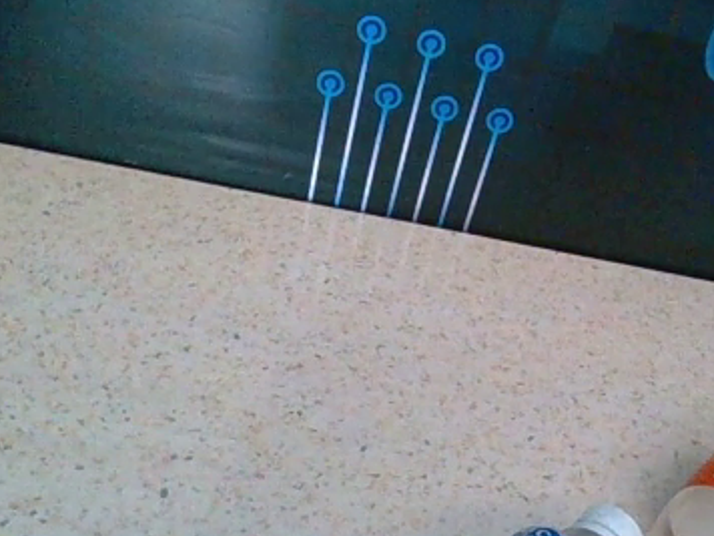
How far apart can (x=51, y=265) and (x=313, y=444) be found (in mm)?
181

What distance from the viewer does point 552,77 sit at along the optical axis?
48.3 centimetres

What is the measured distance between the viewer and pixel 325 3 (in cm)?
46.6

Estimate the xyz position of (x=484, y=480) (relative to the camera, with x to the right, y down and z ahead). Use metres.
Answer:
(0.063, 0.105, 0.377)

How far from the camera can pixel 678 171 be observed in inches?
20.27

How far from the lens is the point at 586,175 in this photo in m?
0.521

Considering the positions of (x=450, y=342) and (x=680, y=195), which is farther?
(x=680, y=195)

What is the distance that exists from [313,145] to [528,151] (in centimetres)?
14.1

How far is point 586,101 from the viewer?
0.490 meters

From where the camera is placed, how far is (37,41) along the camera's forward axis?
49.1 centimetres

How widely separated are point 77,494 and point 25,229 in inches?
7.35

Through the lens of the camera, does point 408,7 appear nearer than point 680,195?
Yes

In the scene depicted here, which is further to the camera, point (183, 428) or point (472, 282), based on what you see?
point (472, 282)

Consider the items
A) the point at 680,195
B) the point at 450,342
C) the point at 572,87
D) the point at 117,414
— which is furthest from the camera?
the point at 680,195

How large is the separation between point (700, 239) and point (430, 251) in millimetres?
202

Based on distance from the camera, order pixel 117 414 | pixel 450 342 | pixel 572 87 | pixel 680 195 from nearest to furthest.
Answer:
1. pixel 117 414
2. pixel 450 342
3. pixel 572 87
4. pixel 680 195

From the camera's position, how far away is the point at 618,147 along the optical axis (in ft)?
1.666

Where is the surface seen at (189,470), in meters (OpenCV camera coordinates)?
(-0.074, 0.091, 0.354)

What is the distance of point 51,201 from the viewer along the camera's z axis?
48.8 cm

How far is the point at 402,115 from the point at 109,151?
193 mm

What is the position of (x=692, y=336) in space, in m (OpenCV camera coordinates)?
(0.226, 0.046, 0.503)

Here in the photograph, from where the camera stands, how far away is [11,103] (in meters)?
0.516

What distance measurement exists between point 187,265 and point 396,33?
0.185 metres
